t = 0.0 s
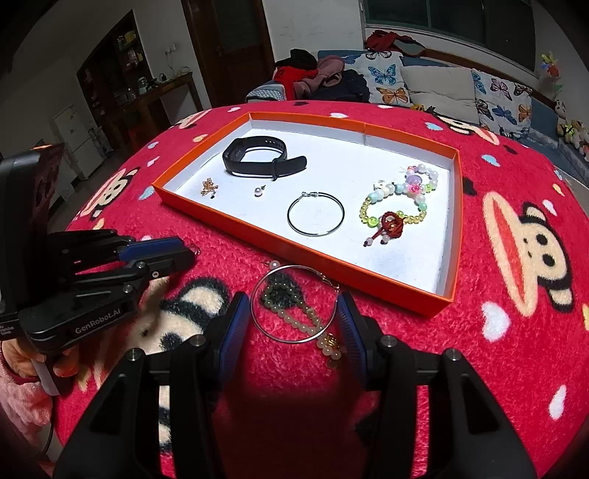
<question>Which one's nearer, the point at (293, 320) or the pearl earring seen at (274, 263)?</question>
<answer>The point at (293, 320).</answer>
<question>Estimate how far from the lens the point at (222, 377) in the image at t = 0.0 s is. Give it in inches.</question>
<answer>2.6 inches.</answer>
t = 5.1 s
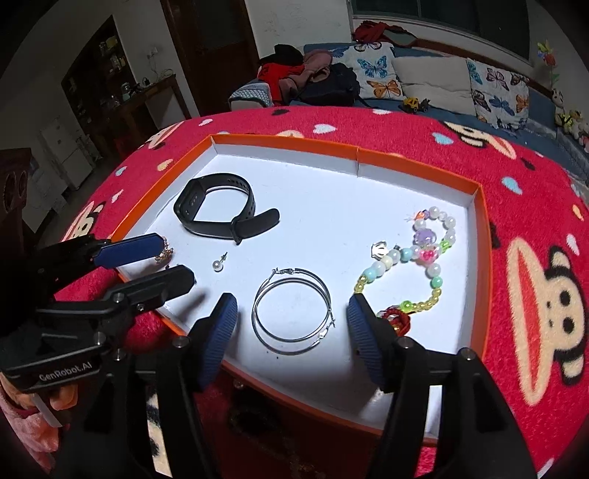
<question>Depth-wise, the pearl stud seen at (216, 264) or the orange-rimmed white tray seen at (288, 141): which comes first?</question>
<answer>The pearl stud.</answer>
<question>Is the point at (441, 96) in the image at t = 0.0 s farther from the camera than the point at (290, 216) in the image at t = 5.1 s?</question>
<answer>Yep.</answer>
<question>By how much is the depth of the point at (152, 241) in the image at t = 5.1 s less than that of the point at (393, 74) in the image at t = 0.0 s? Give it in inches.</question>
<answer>39.7 inches.</answer>
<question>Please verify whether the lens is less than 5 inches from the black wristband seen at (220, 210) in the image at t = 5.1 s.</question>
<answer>Nope.</answer>
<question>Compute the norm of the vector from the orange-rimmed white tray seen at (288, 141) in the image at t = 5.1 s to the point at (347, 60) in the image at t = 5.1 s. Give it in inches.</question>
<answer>57.9 inches.</answer>
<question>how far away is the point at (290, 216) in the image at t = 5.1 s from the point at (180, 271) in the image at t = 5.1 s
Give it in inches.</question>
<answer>3.9 inches.</answer>
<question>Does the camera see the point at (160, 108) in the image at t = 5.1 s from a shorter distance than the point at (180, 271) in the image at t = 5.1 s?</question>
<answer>Nope.</answer>
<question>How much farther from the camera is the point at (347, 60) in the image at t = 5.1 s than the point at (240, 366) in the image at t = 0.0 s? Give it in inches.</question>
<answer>39.5 inches.</answer>
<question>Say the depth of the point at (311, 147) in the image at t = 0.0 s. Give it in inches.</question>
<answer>10.4 inches.</answer>
